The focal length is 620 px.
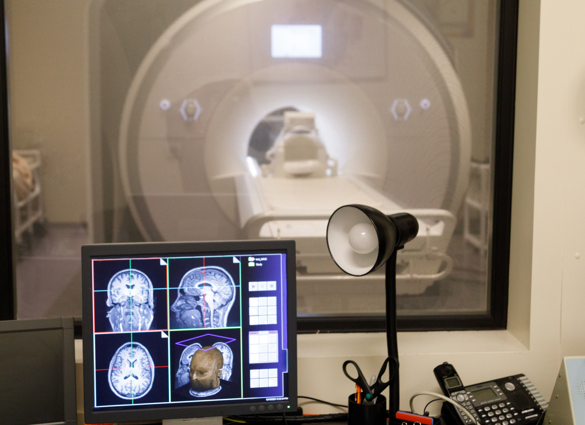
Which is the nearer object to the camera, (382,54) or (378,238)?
(378,238)

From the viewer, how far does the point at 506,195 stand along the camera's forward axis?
182cm

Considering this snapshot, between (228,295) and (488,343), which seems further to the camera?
(488,343)

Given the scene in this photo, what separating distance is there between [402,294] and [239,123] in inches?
27.7

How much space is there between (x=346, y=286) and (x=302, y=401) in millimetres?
349

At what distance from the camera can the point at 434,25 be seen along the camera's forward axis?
1.78 meters

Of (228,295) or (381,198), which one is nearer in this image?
(228,295)

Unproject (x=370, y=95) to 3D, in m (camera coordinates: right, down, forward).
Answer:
(0.23, -0.34, 1.80)

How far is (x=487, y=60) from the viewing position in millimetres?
1797

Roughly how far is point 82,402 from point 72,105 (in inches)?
31.9

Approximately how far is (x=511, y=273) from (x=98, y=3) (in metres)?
1.42

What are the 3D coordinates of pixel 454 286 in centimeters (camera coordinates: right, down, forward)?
(49, 23, 187)

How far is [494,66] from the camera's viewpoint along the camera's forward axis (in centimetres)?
180

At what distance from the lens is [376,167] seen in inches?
72.0

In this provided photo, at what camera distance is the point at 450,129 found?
1.81 metres

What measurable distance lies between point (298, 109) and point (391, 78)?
286 millimetres

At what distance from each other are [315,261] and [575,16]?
987 millimetres

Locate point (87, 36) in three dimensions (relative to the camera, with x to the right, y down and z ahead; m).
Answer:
(-0.57, -0.49, 1.77)

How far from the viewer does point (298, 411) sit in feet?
5.54

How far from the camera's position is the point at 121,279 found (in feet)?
4.78

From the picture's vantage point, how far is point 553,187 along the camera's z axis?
1647 mm
